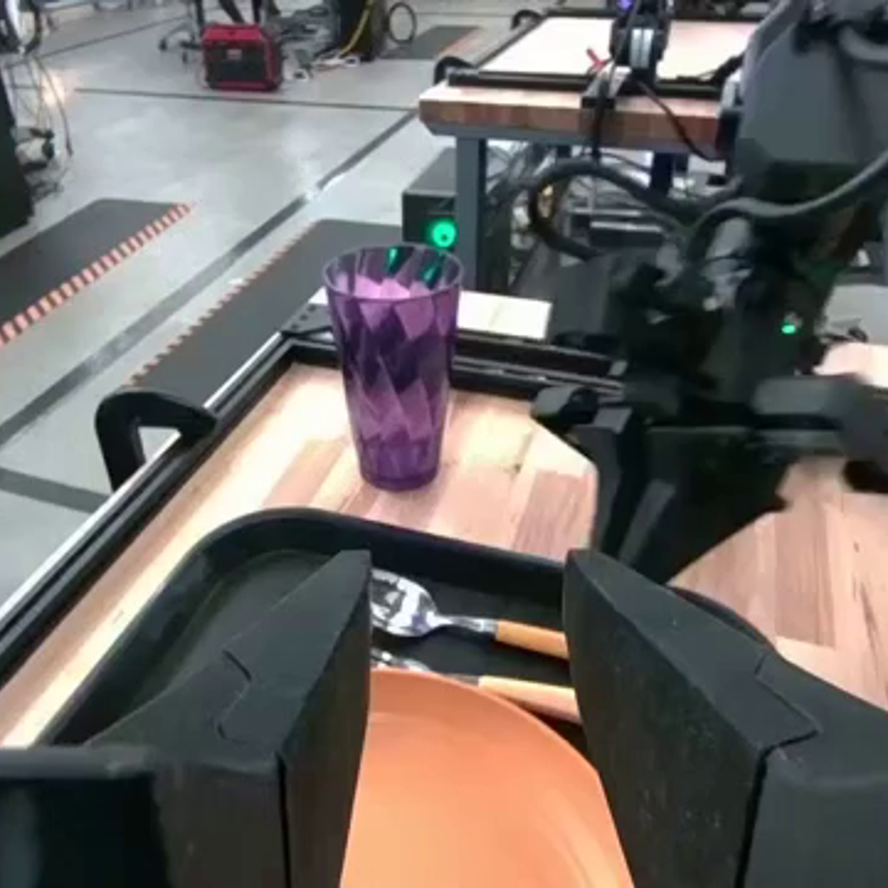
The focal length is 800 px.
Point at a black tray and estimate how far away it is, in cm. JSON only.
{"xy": [255, 558], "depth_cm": 52.5}
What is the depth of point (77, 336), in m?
2.644
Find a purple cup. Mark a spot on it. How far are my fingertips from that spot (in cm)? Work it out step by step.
Where the fingertips would meet: at (478, 590), depth ≈ 11.0 cm
Purple cup: at (390, 284), depth ≈ 54.5 cm
Forward = object depth − fingertip depth = 54.5 − 11.0 = 43.5 cm
Right of the fingertips ≈ -2.0 cm
Down from the fingertips ≈ -13.2 cm
Distance = √(forward² + right² + down²) = √(43.5² + (-2.0)² + (-13.2)²) = 45.5 cm
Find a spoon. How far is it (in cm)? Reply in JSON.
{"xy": [408, 617], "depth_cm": 46.8}
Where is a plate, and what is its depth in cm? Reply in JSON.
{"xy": [479, 815], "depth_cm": 37.2}
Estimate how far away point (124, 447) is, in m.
0.633
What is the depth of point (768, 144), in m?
0.285
